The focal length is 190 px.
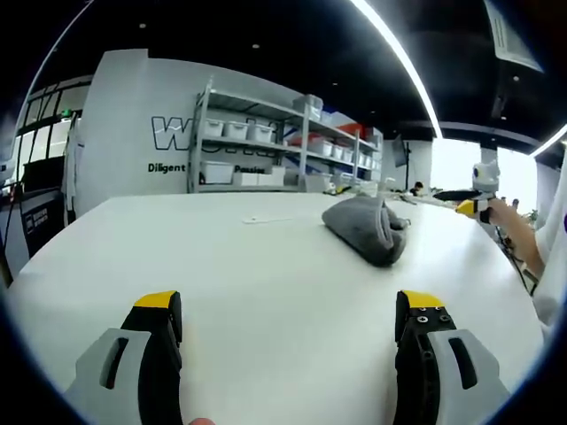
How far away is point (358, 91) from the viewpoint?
299.2 cm

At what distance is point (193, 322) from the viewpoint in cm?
11.2

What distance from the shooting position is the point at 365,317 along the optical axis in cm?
13.2

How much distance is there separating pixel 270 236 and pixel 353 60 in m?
3.088

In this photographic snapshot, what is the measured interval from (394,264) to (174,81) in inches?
116.89

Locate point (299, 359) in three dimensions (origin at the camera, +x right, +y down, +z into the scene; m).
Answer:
(0.008, 0.093, 0.093)

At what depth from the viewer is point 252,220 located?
438 millimetres

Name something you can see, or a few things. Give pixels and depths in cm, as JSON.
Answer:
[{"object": "grey towel", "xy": [368, 226], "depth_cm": 26.1}, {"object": "wide white counter", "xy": [266, 274], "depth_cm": 20.2}]

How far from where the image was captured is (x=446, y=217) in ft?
2.480

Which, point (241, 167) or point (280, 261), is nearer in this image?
point (280, 261)

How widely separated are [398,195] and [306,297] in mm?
1885

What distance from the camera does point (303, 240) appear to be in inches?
13.01

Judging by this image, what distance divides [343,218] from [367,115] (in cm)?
490.0

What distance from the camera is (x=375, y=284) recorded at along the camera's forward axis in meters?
0.185

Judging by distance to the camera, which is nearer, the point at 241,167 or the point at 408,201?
the point at 408,201

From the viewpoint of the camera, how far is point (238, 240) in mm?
303

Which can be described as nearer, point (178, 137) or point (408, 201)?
point (408, 201)

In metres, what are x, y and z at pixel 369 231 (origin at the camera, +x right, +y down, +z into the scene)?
(0.119, 0.027, 0.252)
